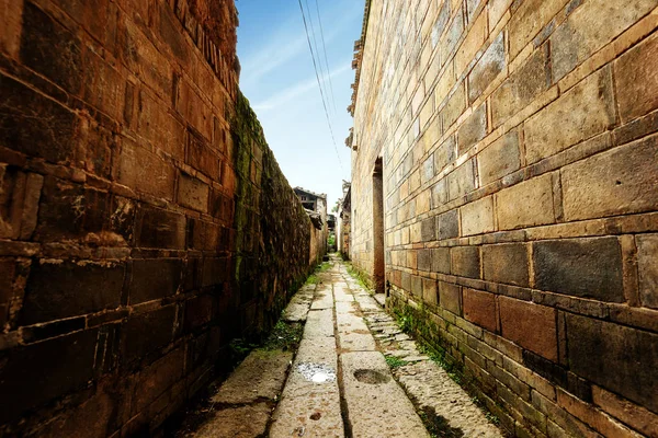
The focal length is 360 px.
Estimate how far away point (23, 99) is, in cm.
74.4
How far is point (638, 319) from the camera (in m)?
0.793
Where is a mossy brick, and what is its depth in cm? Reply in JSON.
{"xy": [580, 267], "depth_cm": 90.9}
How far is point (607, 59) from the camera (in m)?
0.851
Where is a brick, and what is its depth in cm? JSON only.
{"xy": [70, 289], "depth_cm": 82.3}
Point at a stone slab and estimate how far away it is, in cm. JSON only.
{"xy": [256, 378], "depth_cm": 143.7}
